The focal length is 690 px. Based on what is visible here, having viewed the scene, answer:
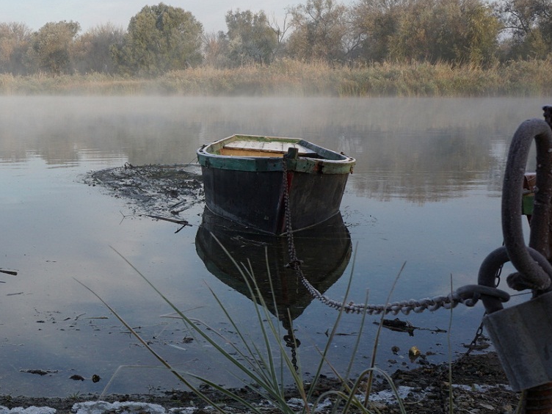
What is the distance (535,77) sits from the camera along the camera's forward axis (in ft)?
111

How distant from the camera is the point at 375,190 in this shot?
12737 mm

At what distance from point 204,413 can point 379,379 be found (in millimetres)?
1402

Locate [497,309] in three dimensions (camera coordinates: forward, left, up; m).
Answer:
(1.42, -0.44, -0.21)

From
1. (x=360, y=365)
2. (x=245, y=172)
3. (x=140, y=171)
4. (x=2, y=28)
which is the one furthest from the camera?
(x=2, y=28)

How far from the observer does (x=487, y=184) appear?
1344 cm

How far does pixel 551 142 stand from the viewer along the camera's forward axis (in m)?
1.40

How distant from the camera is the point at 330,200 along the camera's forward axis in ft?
30.9

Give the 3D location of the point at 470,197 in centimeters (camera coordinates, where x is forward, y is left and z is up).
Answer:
(1198, -329, 16)

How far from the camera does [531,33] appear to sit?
125ft

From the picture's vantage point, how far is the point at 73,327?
5.48 meters

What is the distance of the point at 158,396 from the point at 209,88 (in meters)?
40.7

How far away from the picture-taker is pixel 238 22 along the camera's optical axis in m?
54.0

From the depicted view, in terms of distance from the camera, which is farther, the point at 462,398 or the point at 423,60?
the point at 423,60

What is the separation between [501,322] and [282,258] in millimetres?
6468

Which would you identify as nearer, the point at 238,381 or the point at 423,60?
the point at 238,381

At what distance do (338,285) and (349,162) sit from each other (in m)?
2.71

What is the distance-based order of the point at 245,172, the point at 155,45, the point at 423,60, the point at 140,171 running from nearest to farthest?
the point at 245,172 → the point at 140,171 → the point at 423,60 → the point at 155,45

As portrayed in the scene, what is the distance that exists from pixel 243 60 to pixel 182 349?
49347 millimetres

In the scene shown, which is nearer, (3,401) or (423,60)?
(3,401)

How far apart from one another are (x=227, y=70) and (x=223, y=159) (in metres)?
36.2

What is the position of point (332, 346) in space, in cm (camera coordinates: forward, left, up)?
(519, -42, -105)

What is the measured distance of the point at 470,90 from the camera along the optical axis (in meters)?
35.1
